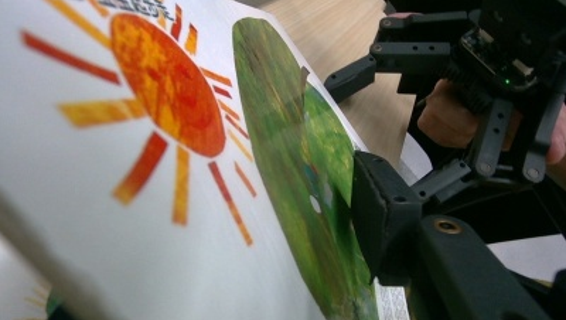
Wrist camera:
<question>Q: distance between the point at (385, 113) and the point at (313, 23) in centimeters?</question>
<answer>10.4 centimeters</answer>
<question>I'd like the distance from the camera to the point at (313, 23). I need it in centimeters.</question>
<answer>26.4 centimeters</answer>
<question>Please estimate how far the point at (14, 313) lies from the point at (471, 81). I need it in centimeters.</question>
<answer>21.9 centimeters</answer>
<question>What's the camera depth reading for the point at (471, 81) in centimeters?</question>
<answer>17.3 centimeters</answer>
